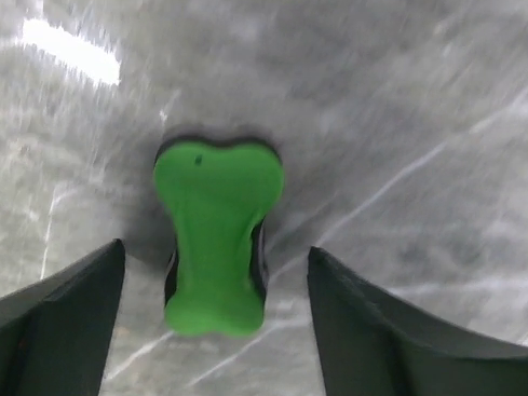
distance from fingertips to the green block near [213, 224]?
I'd put it at 0.027m.
